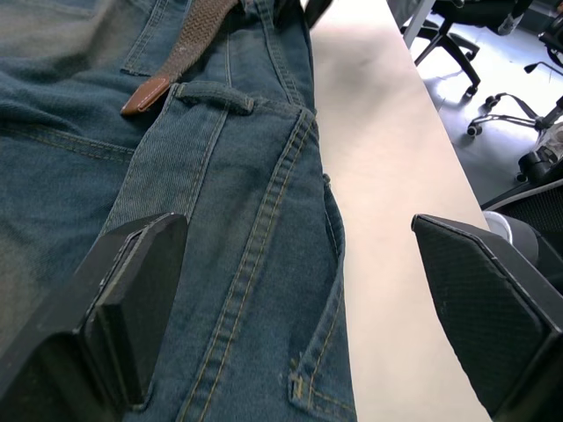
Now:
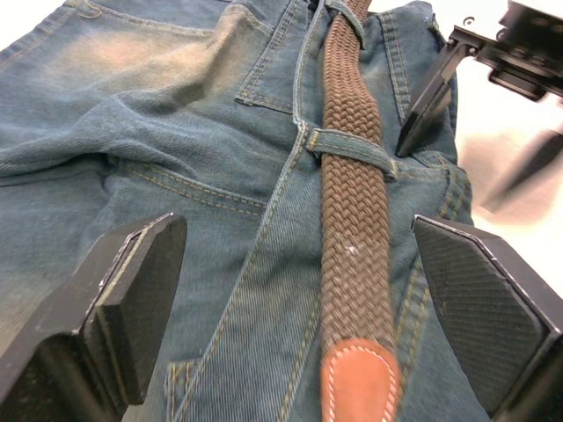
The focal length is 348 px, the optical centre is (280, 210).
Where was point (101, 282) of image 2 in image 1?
on the gripper
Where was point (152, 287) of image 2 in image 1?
on the gripper
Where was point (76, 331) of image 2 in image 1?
on the gripper
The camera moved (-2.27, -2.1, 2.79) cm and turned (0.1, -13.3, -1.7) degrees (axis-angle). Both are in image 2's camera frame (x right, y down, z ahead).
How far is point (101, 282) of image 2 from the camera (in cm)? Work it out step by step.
Match in image 1: it moves with the camera, so can't triangulate
Estimated depth ≈ 6.2 cm
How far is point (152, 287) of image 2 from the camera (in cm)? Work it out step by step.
Match in image 1: it moves with the camera, so can't triangulate
Estimated depth ≈ 7.5 cm
